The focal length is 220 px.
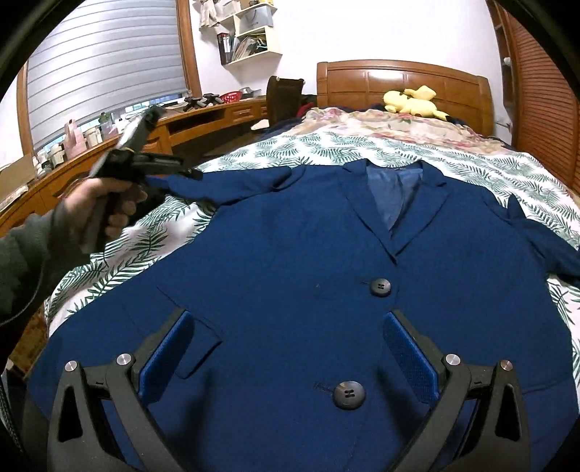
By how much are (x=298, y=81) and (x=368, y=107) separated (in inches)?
20.07

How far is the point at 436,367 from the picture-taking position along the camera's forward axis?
0.061 metres

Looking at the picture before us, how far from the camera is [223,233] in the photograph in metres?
0.280

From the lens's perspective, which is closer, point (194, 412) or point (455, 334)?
point (194, 412)

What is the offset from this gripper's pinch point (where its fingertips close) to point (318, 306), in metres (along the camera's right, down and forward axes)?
(0.022, 0.012, 0.046)

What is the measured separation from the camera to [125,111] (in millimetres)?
1034

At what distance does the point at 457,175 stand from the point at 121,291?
666mm

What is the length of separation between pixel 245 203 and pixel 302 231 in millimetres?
124

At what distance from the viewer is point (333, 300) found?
0.179 meters

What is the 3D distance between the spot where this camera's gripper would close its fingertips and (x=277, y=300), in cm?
5.8

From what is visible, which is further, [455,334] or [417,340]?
[455,334]

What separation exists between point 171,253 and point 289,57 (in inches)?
83.09

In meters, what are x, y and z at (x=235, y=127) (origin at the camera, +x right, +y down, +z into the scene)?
(-0.410, -0.905, 1.510)

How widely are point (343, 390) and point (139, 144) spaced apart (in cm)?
35.8

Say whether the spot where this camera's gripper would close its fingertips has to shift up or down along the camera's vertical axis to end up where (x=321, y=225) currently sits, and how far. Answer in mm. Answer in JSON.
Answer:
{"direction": "up", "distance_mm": 62}

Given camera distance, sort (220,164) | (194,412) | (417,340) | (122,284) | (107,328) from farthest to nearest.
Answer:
(220,164), (122,284), (107,328), (194,412), (417,340)

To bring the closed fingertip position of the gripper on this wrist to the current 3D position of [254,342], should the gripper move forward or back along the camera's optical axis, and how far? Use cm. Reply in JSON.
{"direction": "forward", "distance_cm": 2.3}

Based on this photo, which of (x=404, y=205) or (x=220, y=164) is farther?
(x=220, y=164)

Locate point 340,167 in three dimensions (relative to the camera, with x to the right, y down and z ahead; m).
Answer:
(0.106, -0.164, 0.439)

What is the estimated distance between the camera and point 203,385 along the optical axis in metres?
0.123

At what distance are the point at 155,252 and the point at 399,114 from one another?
4.924 feet

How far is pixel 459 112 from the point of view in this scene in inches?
40.37

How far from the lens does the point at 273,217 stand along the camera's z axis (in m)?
0.300

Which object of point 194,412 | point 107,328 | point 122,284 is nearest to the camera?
point 194,412

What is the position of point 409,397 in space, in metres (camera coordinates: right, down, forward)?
(0.074, 0.093, 0.100)

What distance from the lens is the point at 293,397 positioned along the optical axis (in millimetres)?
115

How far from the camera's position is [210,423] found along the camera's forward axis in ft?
0.326
